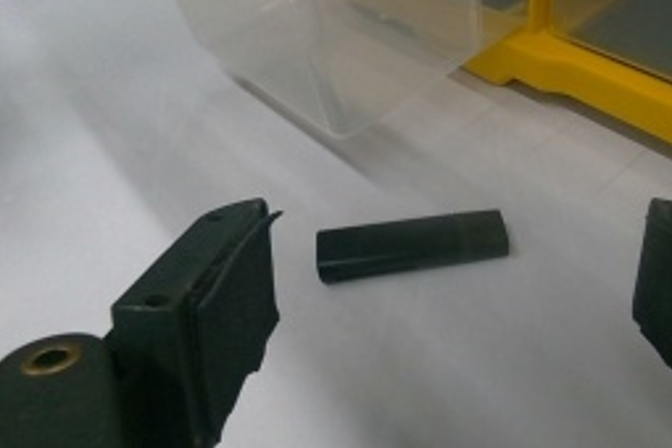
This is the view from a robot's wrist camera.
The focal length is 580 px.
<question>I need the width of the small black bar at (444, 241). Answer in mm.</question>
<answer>16</answer>
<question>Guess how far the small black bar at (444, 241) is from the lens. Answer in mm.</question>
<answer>181</answer>
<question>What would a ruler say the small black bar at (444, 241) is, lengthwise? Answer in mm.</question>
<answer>59</answer>
